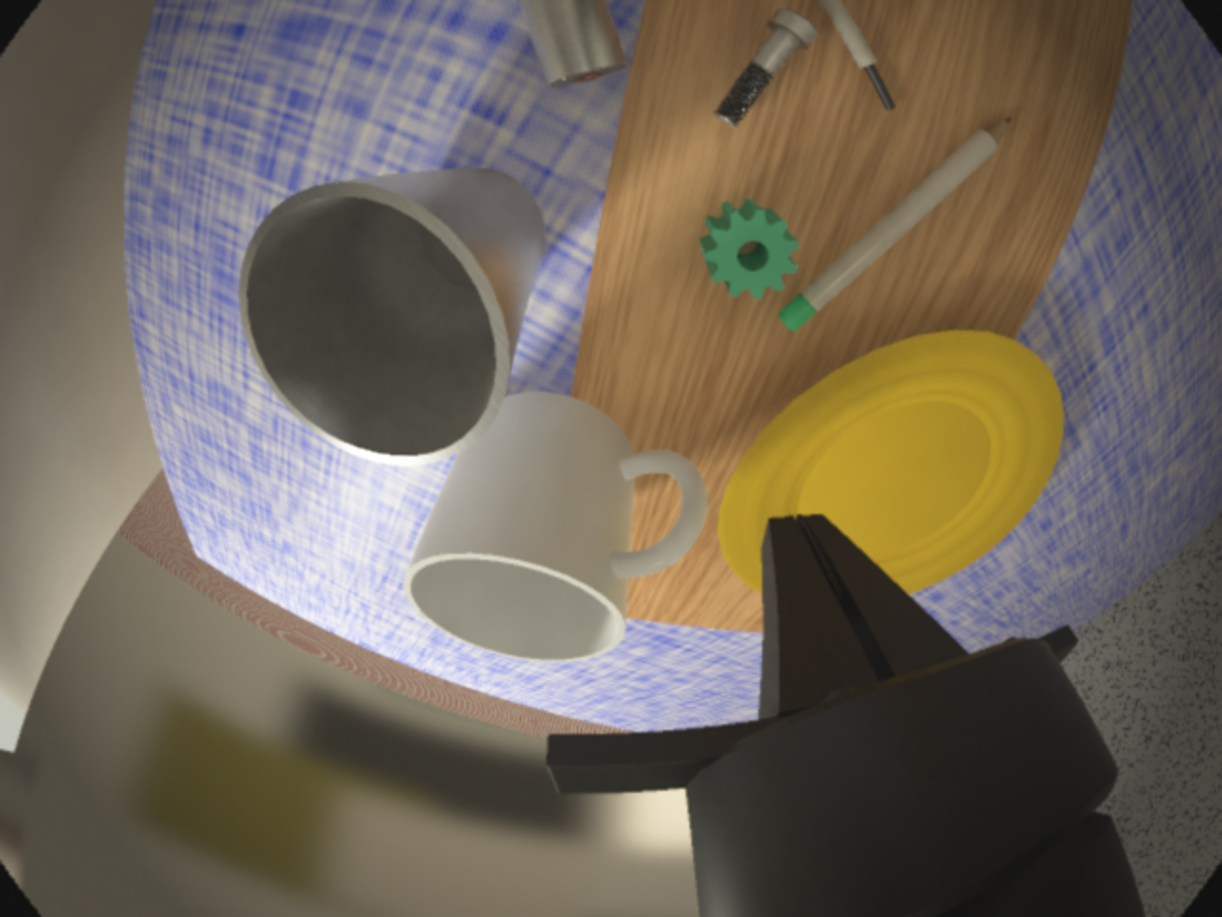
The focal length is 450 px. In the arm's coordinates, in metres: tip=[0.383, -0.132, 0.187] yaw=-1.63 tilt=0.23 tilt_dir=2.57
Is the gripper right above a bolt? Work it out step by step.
Bolt: pixel (766, 63)
Where the gripper would land: (739, 341)
Offset right in the image ≈ -0.004 m
Offset up in the image ≈ 0.111 m
Image right, in the arm's axes = (cos(yaw), sin(yaw)) = (cos(-1.63), sin(-1.63)) = (-0.059, -0.998)
Image up, in the arm's axes = (-sin(yaw), cos(yaw)) = (0.998, -0.059)
Move = offset right * image right + offset up * image up = -0.004 * (-0.059, -0.998) + 0.111 * (0.998, -0.059) = (0.111, -0.003) m
Target = tip + move = (0.383, -0.132) + (0.111, -0.003) = (0.494, -0.135) m
Distance to move = sqrt(0.111^2 + (-0.003)^2) = 0.111 m
Lined up (within 0.02 m)? 0.111 >= 0.02, so no
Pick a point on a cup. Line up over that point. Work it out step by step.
Cup: pixel (394, 306)
Where the gripper would land: (739, 341)
Offset right in the image ≈ -0.129 m
Offset up in the image ≈ 0.030 m
Image right, in the arm's axes = (cos(yaw), sin(yaw)) = (cos(-1.63), sin(-1.63)) = (-0.059, -0.998)
Image up, in the arm's axes = (-sin(yaw), cos(yaw)) = (0.998, -0.059)
Move = offset right * image right + offset up * image up = -0.129 * (-0.059, -0.998) + 0.030 * (0.998, -0.059) = (0.038, 0.127) m
Target = tip + move = (0.383, -0.132) + (0.038, 0.127) = (0.421, -0.005) m
Distance to move = sqrt(0.038^2 + 0.127^2) = 0.133 m
Already lined up (within 0.02 m)? 0.133 >= 0.02, so no
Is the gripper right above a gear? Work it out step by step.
Gear: pixel (757, 260)
Where the gripper would land: (739, 341)
Offset right in the image ≈ 0.000 m
Offset up in the image ≈ 0.040 m
Image right, in the arm's axes = (cos(yaw), sin(yaw)) = (cos(-1.63), sin(-1.63)) = (-0.059, -0.998)
Image up, in the arm's axes = (-sin(yaw), cos(yaw)) = (0.998, -0.059)
Move = offset right * image right + offset up * image up = 0.000 * (-0.059, -0.998) + 0.040 * (0.998, -0.059) = (0.040, -0.002) m
Target = tip + move = (0.383, -0.132) + (0.040, -0.002) = (0.423, -0.134) m
Distance to move = sqrt(0.040^2 + (-0.002)^2) = 0.040 m
Lined up (within 0.02 m)? 0.040 >= 0.02, so no
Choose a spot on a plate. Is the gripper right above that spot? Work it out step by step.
Plate: pixel (905, 455)
Where the gripper would land: (739, 341)
Offset right in the image ≈ 0.104 m
Offset up in the image ≈ -0.054 m
Image right, in the arm's axes = (cos(yaw), sin(yaw)) = (cos(-1.63), sin(-1.63)) = (-0.059, -0.998)
Image up, in the arm's axes = (-sin(yaw), cos(yaw)) = (0.998, -0.059)
Move = offset right * image right + offset up * image up = 0.104 * (-0.059, -0.998) + (-0.054) * (0.998, -0.059) = (-0.060, -0.101) m
Target = tip + move = (0.383, -0.132) + (-0.060, -0.101) = (0.323, -0.233) m
Distance to move = sqrt((-0.060)^2 + (-0.101)^2) = 0.117 m
Lined up (within 0.02 m)? 0.117 >= 0.02, so no
